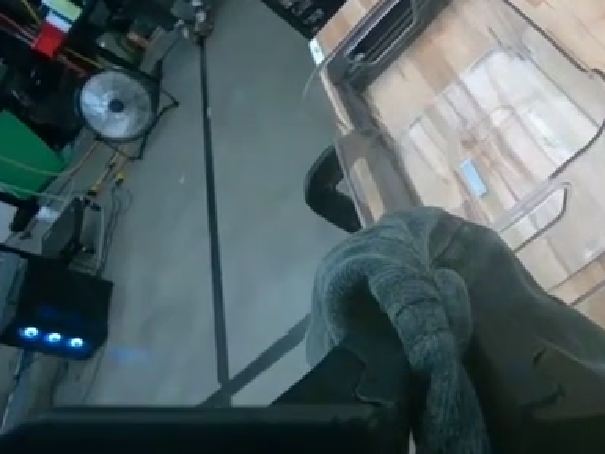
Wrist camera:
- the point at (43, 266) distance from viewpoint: 3.32 m
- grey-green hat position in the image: (491, 347)
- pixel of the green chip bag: not in this picture
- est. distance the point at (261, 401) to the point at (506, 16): 1.69 m
